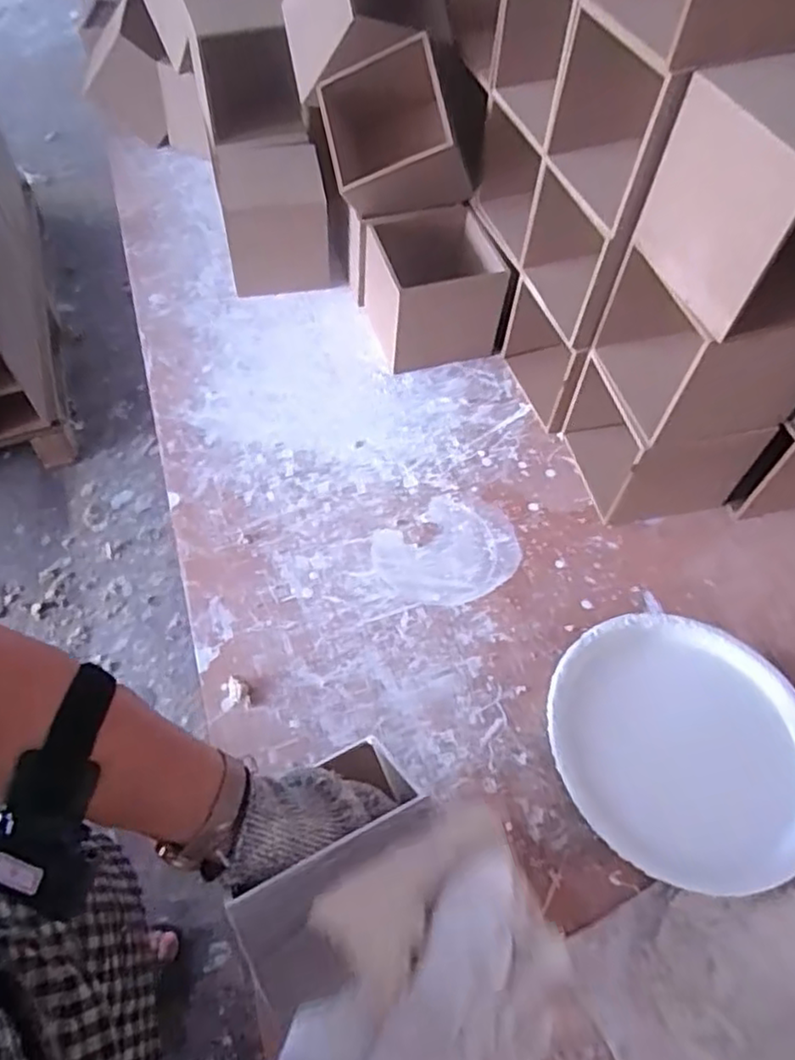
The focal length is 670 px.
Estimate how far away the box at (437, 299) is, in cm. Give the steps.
Opposite edges: (436, 209), (436, 366)
Real span: about 16.4 cm
Span in pixels = 366 - 209 = 157 px
Depth = focal length * real span / span in pixels = 670 * 16.4 / 157 = 70.0 cm
